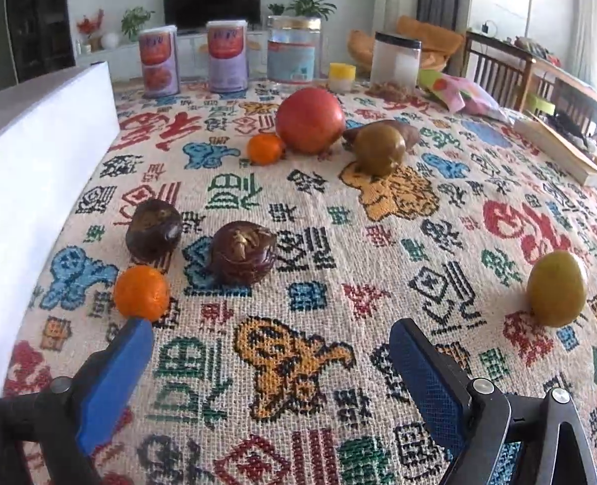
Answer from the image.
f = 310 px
(1) At what distance from the camera does the brownish pear @ column 379, row 149 appear?
(A) 11.0 centimetres (B) 26.3 centimetres (C) 7.1 centimetres (D) 17.0 centimetres
Solution: (B) 26.3 centimetres
(2) At what distance from the camera does the red apple @ column 310, row 120 appear?
(A) 27.0 centimetres (B) 47.8 centimetres
Solution: (A) 27.0 centimetres
(3) At what distance from the camera does the point at column 89, row 99 appear?
(A) 8.9 centimetres (B) 14.6 centimetres (C) 5.4 centimetres (D) 23.8 centimetres
Solution: (D) 23.8 centimetres
(4) At what distance from the camera does the patterned tablecloth @ column 299, row 384 appear?
(A) 2.9 centimetres (B) 6.4 centimetres (C) 14.0 centimetres (D) 1.3 centimetres
Solution: (C) 14.0 centimetres
(5) At what distance from the camera does the point at column 418, row 59 appear?
(A) 21.3 centimetres (B) 44.7 centimetres (C) 10.1 centimetres
Solution: (B) 44.7 centimetres
(6) At what distance from the camera does the point at column 279, row 423 appear?
(A) 5.9 centimetres (B) 12.5 centimetres (C) 56.5 centimetres (D) 26.6 centimetres
Solution: (B) 12.5 centimetres
